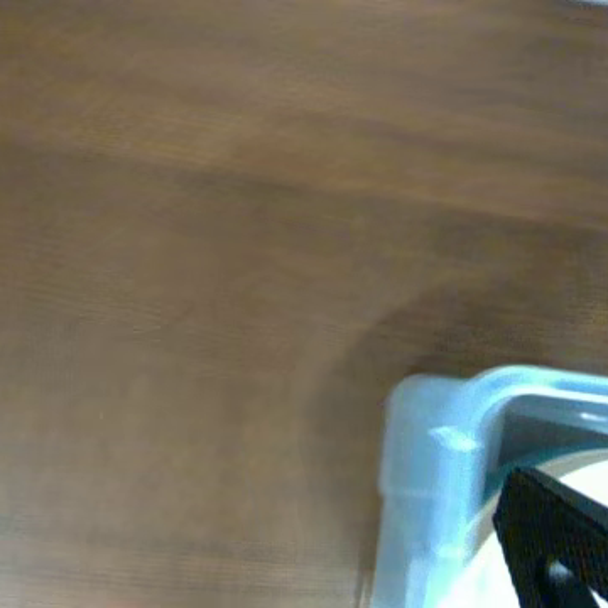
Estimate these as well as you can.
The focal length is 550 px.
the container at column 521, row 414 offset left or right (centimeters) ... right: 17.5
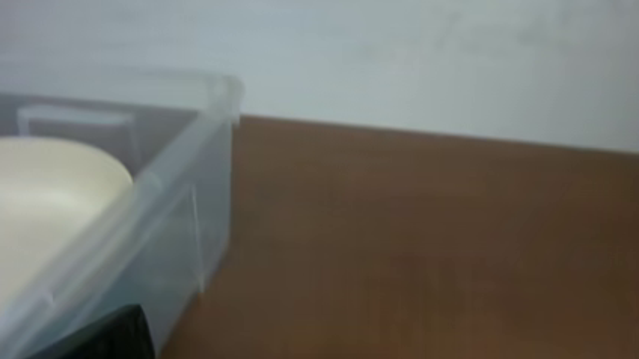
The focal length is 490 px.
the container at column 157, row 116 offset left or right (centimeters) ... left: 18.2
